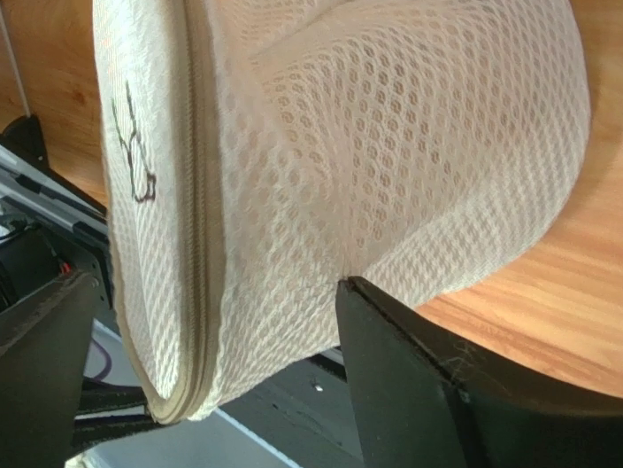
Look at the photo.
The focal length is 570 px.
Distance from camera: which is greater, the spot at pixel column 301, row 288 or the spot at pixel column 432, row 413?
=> spot at pixel column 301, row 288
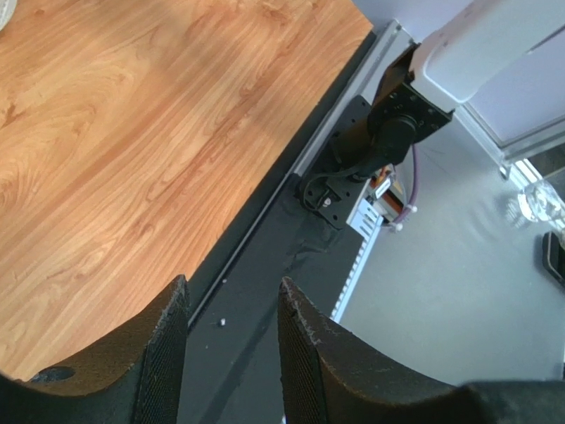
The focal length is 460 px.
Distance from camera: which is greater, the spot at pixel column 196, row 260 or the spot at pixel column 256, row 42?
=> spot at pixel column 256, row 42
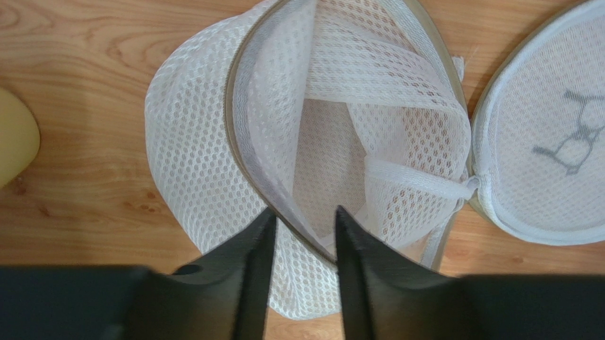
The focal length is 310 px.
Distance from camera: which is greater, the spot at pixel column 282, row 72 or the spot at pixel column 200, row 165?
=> spot at pixel column 200, row 165
